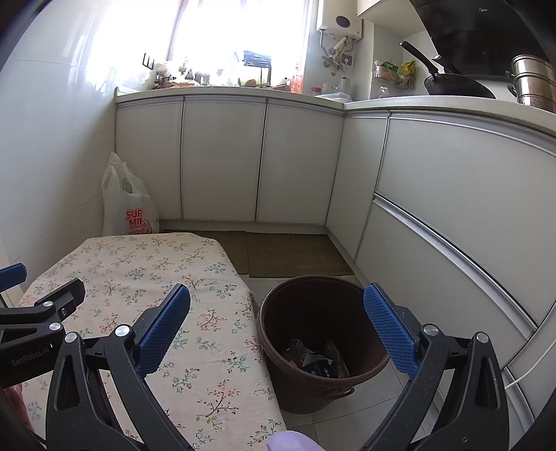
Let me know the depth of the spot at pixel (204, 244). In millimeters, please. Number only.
586
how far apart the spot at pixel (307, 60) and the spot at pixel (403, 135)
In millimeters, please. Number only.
1181
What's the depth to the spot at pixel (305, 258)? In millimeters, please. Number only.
1041
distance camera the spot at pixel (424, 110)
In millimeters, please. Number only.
459
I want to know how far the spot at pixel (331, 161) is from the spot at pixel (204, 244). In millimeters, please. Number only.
801
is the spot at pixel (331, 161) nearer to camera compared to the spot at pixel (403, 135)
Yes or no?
No
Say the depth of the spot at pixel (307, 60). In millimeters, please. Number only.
1248
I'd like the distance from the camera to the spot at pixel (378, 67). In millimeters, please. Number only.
1002
